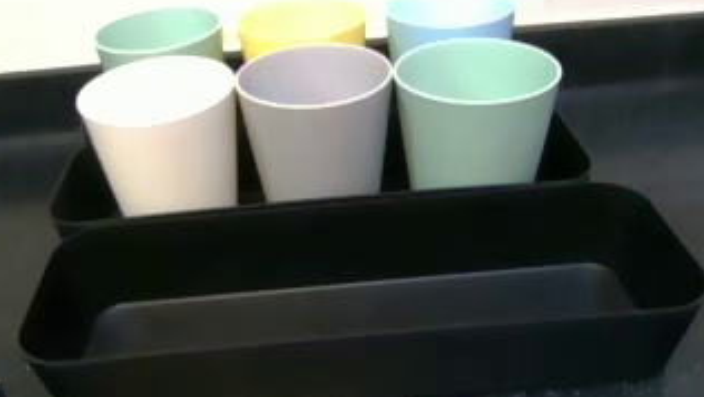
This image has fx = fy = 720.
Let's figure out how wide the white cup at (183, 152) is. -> 68mm
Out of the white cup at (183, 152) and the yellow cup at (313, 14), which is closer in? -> the white cup
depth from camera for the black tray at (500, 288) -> 335mm
